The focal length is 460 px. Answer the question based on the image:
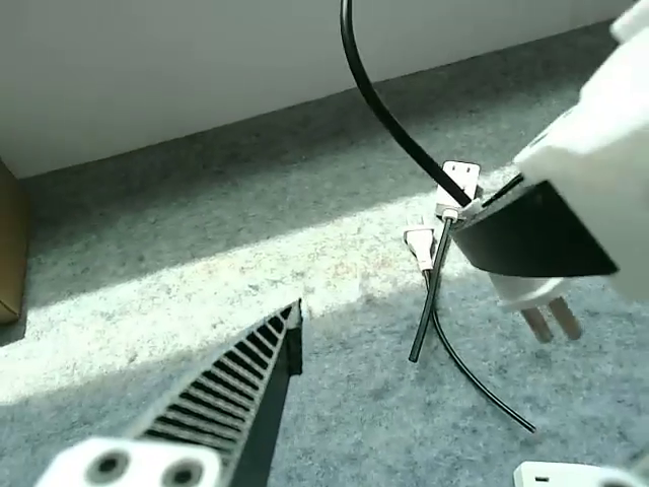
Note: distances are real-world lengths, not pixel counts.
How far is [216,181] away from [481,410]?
0.975 ft

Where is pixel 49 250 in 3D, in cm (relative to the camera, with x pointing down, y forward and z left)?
(0.5, 40.1, 24.0)

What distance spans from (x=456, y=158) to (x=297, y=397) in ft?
0.832

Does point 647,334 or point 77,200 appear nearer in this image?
point 647,334

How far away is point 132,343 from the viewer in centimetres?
33.2

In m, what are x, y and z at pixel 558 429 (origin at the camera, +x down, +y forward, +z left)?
(0.106, 0.264, -0.134)

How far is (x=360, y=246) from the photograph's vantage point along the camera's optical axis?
0.364 metres

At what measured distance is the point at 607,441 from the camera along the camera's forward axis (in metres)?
0.257

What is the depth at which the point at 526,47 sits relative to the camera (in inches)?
20.32

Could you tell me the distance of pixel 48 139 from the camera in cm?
45.0

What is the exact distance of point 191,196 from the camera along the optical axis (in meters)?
0.424

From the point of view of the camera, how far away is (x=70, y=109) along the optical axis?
43.6 cm

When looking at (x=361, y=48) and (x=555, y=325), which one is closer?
(x=555, y=325)

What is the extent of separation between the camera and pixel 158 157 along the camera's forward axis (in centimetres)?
46.5

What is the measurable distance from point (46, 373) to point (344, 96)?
37.4 cm

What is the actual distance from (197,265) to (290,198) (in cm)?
10.0

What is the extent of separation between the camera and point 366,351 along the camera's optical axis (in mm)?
307

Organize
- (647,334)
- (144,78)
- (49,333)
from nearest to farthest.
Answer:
(647,334) < (49,333) < (144,78)

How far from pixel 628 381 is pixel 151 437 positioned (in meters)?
0.292

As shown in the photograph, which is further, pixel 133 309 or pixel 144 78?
pixel 144 78

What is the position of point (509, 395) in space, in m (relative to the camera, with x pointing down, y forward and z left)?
(0.091, 0.279, -0.112)

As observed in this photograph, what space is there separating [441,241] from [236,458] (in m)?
0.291

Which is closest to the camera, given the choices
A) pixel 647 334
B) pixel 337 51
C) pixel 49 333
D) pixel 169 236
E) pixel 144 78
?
pixel 647 334
